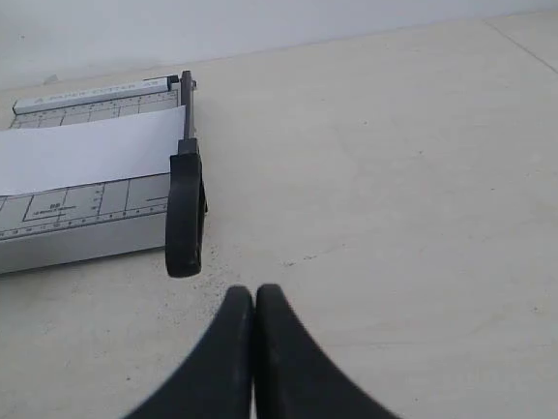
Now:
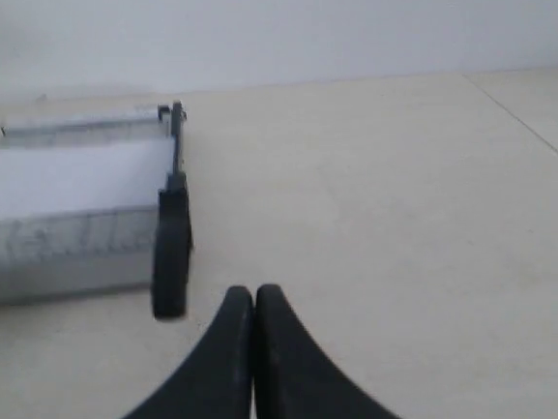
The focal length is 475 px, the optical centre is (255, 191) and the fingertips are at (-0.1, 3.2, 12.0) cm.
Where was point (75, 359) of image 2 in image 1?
[93, 319]
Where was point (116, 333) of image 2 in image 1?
[133, 293]
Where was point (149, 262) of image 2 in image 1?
[164, 225]
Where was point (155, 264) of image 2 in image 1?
[168, 225]
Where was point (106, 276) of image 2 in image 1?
[122, 241]
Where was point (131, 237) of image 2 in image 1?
[145, 203]
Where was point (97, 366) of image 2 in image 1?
[114, 324]
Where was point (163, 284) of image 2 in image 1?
[177, 243]
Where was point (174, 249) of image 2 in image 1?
[187, 210]
